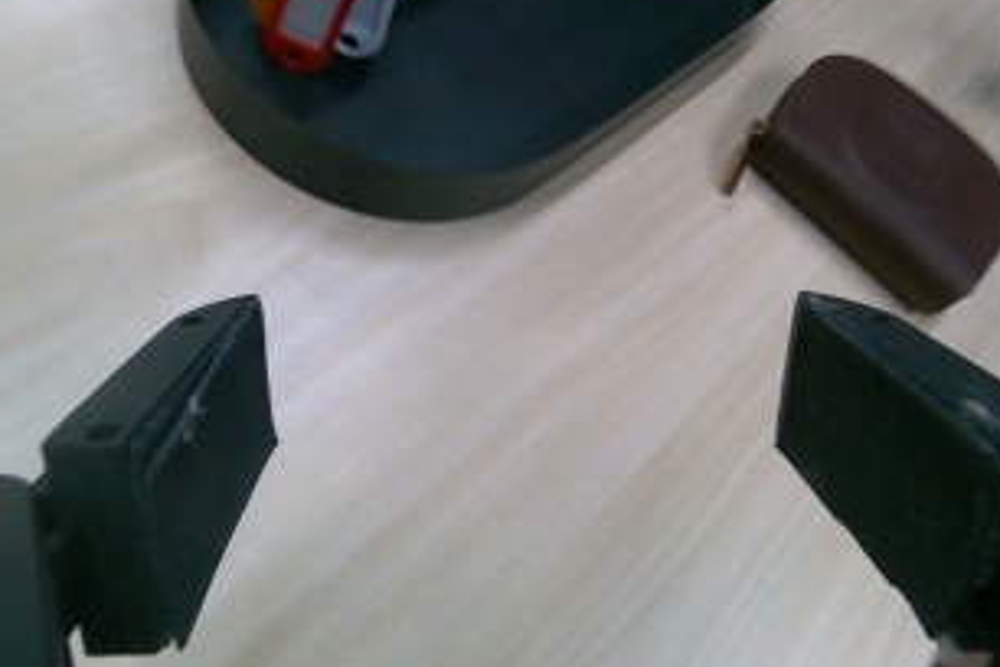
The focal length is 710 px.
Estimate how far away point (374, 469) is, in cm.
19.4
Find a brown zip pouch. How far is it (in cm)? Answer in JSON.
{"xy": [857, 152], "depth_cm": 28.2}
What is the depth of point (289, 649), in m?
0.169
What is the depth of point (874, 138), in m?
0.288
